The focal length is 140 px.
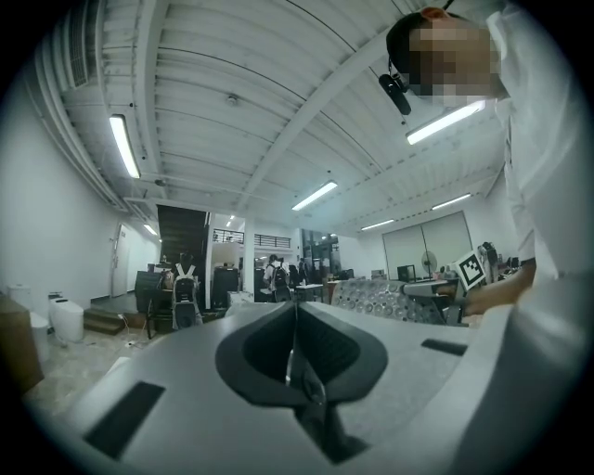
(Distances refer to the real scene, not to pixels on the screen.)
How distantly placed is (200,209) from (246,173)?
162.9cm

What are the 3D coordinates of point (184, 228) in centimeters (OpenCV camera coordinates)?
(-302.6, -19.4, 326.2)

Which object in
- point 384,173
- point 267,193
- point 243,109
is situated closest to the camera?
point 243,109

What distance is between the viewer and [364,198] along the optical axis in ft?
10.965

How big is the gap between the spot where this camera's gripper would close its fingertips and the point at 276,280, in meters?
2.859

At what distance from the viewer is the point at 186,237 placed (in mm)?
3335

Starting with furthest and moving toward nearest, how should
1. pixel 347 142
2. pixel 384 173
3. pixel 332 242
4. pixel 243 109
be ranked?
1. pixel 332 242
2. pixel 384 173
3. pixel 347 142
4. pixel 243 109

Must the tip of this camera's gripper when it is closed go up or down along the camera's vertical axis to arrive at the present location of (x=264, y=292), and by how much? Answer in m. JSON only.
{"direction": "down", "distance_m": 1.252}

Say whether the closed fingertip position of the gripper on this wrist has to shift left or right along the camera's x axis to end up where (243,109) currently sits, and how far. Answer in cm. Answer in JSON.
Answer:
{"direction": "left", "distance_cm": 58.1}

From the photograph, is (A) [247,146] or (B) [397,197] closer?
(A) [247,146]

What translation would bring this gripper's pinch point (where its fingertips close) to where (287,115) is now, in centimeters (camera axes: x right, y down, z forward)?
(-9.7, -145.5, 122.7)

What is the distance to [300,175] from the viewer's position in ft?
8.126

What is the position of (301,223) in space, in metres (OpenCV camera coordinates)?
(0.199, -0.407, 4.468)

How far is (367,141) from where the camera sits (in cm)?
168.4

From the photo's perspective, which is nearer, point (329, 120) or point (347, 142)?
point (329, 120)

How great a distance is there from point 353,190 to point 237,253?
3962 millimetres

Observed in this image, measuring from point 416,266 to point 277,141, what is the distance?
6.255 metres

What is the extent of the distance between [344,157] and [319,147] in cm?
47.4

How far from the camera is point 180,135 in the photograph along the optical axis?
1.318 m

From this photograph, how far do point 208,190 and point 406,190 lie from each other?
15.296 feet

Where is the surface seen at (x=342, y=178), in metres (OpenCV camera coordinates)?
(0.930, -1.135, 2.588)

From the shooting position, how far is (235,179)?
7.982 ft

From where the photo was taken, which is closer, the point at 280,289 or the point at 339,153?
the point at 339,153

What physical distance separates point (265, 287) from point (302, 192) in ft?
8.108

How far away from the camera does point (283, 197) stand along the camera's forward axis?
3.197m

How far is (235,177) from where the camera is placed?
237.7cm

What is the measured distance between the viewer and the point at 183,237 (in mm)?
3293
